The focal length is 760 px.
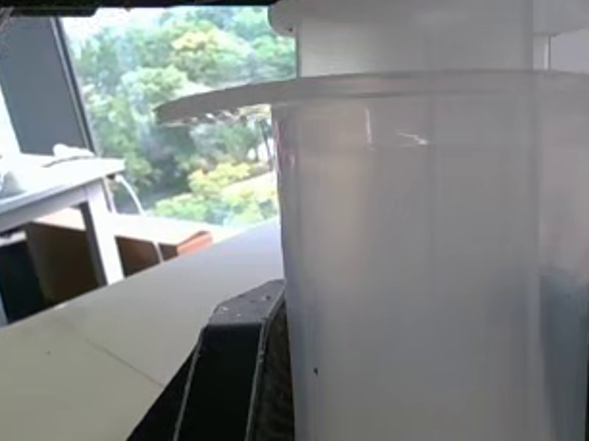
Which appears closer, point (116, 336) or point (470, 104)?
point (470, 104)

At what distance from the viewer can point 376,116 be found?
0.242 feet

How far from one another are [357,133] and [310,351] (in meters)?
0.025

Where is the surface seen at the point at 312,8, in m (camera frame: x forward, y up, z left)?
(0.080, 0.022, -0.002)

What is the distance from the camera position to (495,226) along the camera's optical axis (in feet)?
0.242

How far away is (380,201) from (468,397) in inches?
0.88

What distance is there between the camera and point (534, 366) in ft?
0.251

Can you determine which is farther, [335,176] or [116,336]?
[116,336]

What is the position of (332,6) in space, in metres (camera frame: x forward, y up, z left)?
(0.079, 0.022, -0.004)

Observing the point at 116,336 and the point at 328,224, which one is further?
the point at 116,336

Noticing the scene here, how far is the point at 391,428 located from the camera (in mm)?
79

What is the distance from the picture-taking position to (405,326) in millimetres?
77

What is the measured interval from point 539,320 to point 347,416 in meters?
0.023

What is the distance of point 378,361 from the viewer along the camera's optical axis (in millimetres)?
79

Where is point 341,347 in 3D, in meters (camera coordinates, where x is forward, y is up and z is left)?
(0.081, -0.014, -0.005)

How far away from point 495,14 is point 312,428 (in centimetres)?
4.8

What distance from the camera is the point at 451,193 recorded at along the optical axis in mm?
73

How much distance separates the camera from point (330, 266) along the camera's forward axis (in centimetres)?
8.0

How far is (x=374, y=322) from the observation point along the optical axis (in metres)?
0.078

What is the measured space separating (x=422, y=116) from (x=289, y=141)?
15mm
